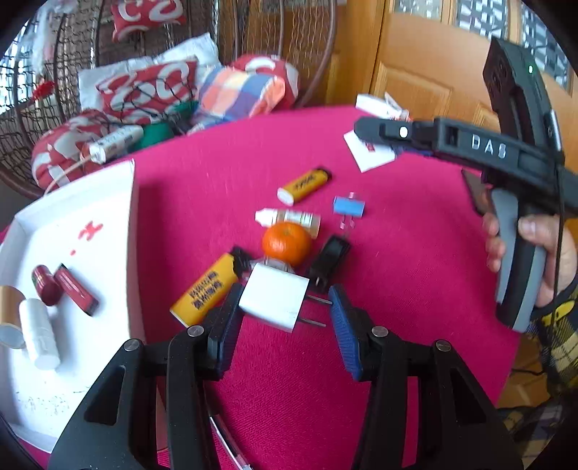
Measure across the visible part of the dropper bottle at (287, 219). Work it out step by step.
Physical span ~ 6.3 cm
Edges: (255, 212), (319, 227)
Span in the image = sqrt((319 - 255)**2 + (227 - 212)**2) = 66 px
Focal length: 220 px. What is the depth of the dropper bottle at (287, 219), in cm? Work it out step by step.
Distance from the camera = focal length * physical span / span in the image = 220 * 6.3 / 66 = 21.0 cm
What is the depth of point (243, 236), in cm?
21.0
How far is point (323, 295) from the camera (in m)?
0.169
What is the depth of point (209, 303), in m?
0.152
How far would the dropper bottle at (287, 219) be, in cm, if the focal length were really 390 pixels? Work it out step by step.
Distance from the camera = focal length * physical span / span in the image = 390 * 6.3 / 66 = 37.2 cm
